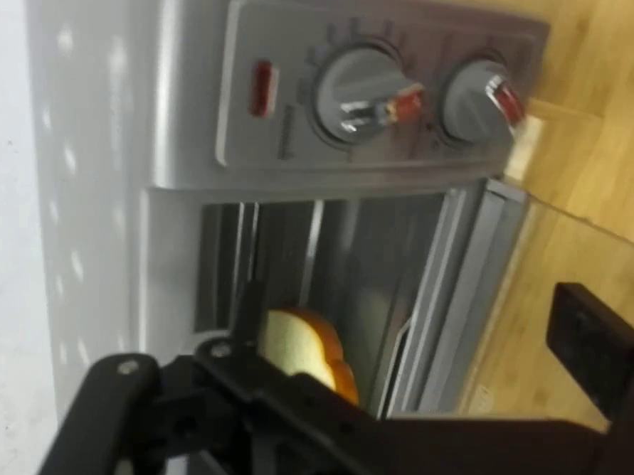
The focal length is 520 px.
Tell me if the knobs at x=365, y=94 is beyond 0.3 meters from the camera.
No
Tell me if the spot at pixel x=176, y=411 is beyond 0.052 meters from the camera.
Yes
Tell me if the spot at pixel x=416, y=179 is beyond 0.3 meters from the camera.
No
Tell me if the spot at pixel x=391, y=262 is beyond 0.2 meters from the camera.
Yes
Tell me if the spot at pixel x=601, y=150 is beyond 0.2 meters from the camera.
Yes
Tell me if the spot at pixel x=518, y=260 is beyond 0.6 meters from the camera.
No
